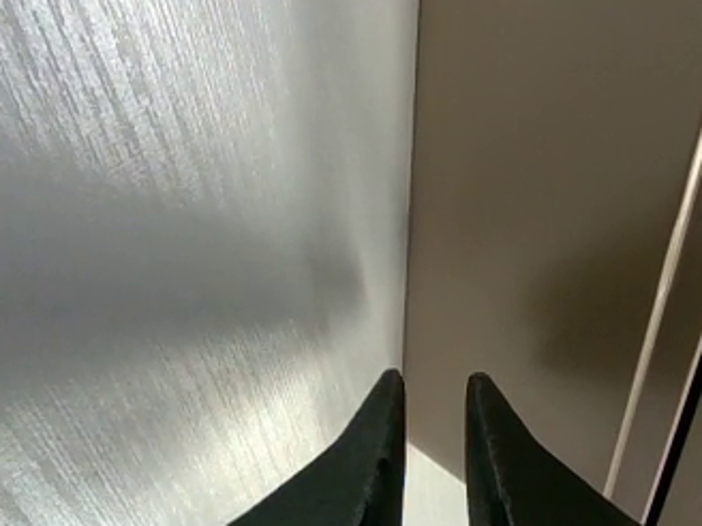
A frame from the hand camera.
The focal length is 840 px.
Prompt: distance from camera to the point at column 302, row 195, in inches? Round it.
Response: About 5 in

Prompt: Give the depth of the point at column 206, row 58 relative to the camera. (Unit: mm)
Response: About 113 mm

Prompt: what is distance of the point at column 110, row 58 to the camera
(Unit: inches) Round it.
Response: About 4 in

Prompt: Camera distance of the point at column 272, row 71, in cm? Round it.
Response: About 12 cm

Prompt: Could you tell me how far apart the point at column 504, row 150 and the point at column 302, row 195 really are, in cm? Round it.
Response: About 3 cm

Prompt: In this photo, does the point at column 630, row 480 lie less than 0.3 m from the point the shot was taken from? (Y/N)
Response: Y

